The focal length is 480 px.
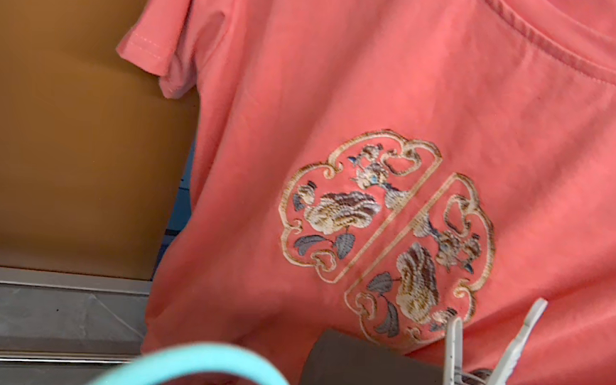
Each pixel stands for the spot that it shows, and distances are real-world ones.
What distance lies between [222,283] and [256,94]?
0.473 ft

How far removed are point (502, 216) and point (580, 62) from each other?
0.080 m

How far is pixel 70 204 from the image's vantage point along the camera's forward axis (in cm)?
52.1

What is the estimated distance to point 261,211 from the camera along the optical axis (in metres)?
0.348

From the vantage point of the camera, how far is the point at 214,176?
37.9 cm

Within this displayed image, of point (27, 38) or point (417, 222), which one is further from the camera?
point (27, 38)

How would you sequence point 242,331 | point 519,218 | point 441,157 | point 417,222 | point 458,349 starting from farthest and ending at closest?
point 242,331 → point 417,222 → point 441,157 → point 519,218 → point 458,349

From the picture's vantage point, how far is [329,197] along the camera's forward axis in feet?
1.062

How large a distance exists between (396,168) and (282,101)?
8.8 centimetres

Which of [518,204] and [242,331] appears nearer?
[518,204]

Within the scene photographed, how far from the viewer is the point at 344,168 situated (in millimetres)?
313

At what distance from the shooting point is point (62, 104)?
450 millimetres

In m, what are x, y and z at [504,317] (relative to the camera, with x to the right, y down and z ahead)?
(0.120, 0.073, 0.289)

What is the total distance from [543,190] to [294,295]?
0.195 m

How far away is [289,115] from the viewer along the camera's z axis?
0.331m

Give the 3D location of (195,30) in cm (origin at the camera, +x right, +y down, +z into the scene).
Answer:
(-8.0, -10.3, 35.0)

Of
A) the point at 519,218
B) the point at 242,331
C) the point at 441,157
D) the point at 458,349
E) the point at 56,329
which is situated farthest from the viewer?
the point at 56,329

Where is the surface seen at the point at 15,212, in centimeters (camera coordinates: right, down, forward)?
(-31.8, 2.2, 50.9)

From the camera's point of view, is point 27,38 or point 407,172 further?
point 27,38

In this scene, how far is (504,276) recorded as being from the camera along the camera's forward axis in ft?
0.913

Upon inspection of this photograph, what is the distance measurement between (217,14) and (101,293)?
37.5 centimetres

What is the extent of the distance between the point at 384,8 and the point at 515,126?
0.093m

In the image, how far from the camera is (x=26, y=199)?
50.2 cm
